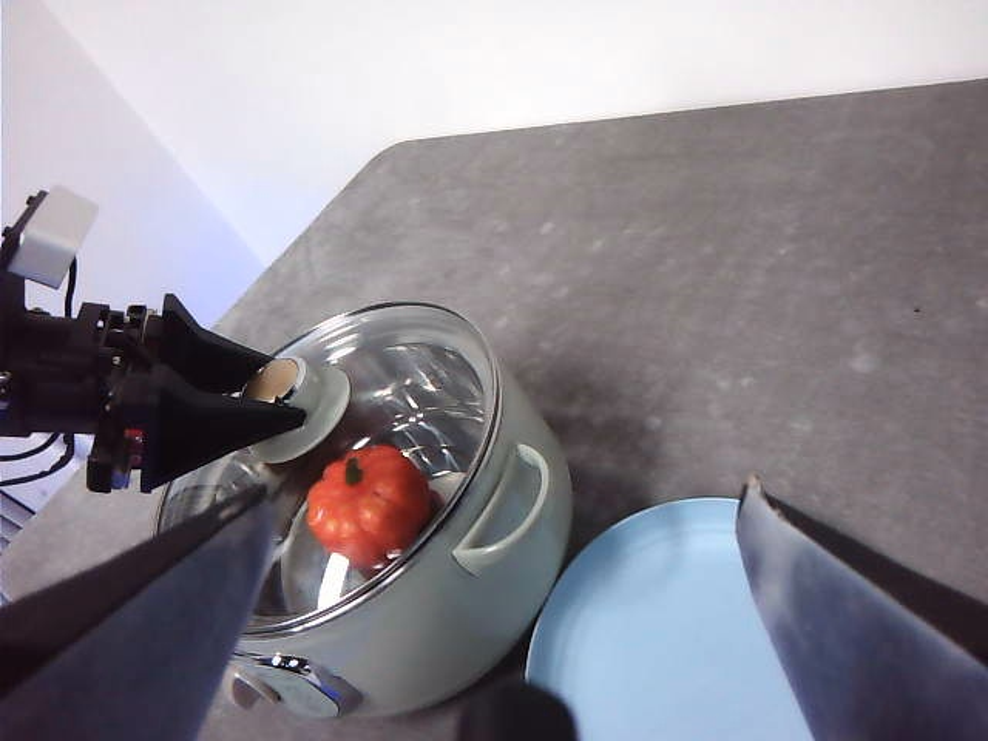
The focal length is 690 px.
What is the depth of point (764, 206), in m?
0.613
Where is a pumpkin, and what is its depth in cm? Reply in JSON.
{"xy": [368, 504], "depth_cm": 43.0}
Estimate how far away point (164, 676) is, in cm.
9.3
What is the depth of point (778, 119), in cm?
68.8
